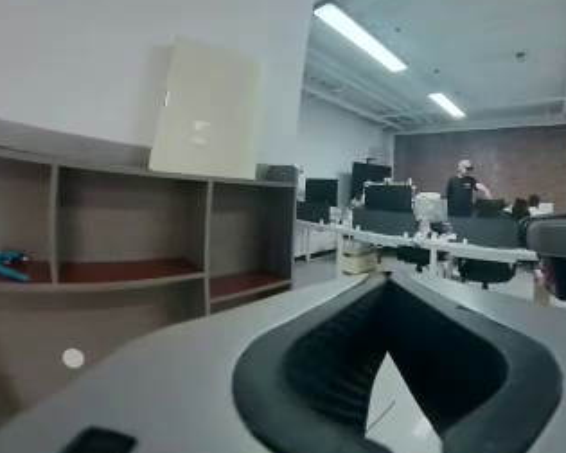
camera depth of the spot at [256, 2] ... 0.72 m
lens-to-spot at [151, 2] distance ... 0.56 m
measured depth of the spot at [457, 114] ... 3.36 m
